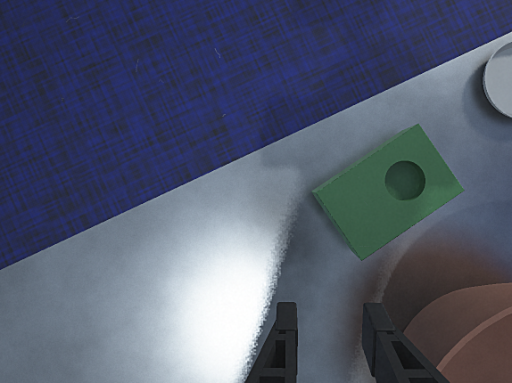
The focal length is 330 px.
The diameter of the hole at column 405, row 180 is 3 centimetres.
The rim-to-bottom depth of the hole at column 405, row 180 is 1 centimetre.
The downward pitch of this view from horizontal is 85 deg.
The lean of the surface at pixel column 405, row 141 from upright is 90 deg.
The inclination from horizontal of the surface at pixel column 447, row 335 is 81 deg.
